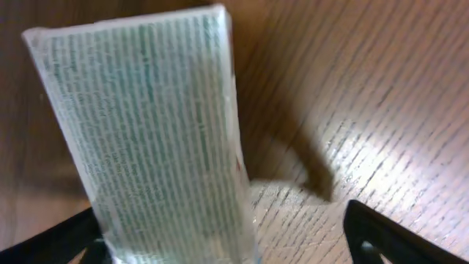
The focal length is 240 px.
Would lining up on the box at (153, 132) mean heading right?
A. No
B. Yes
A

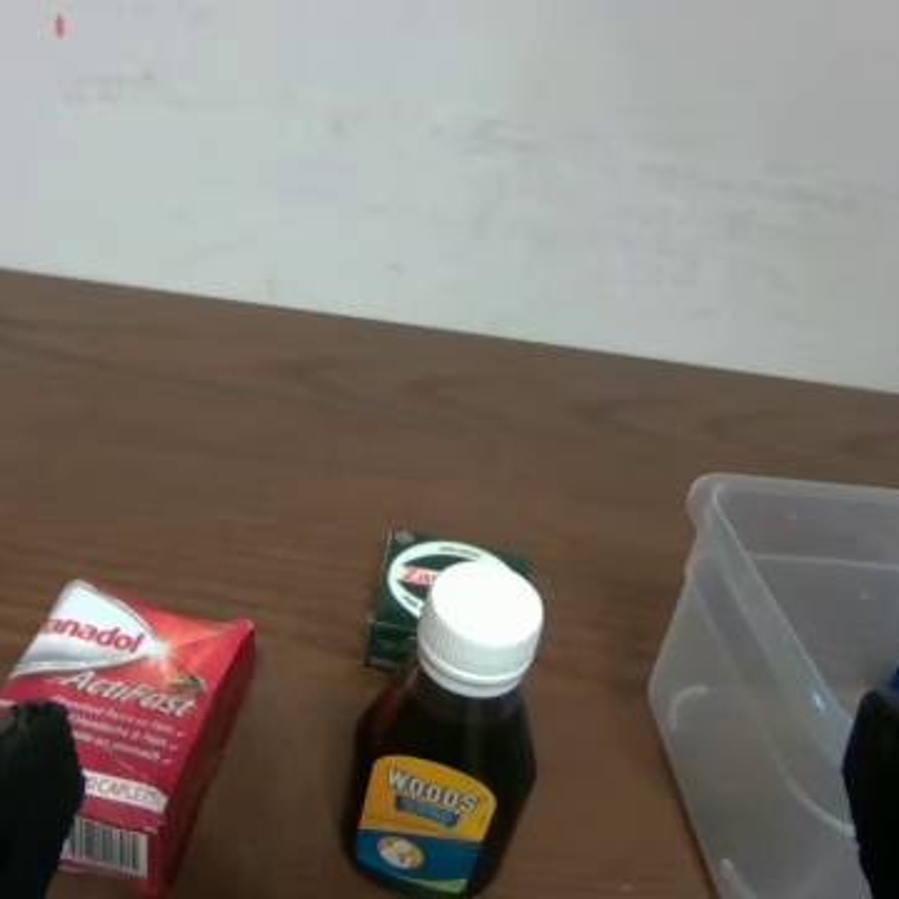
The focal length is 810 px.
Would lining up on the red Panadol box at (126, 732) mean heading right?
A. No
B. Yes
A

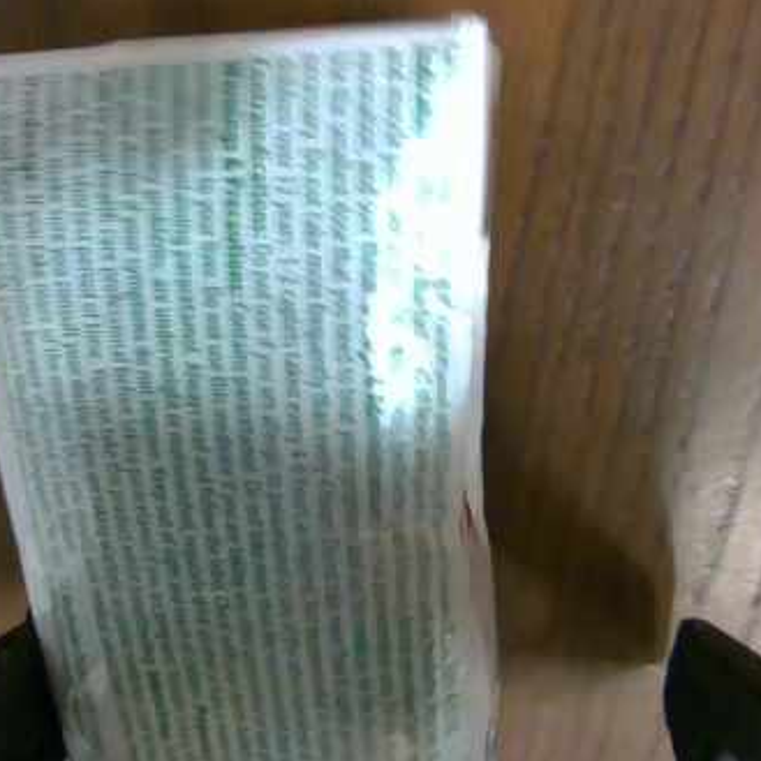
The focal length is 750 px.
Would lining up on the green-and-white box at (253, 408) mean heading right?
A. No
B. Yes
A

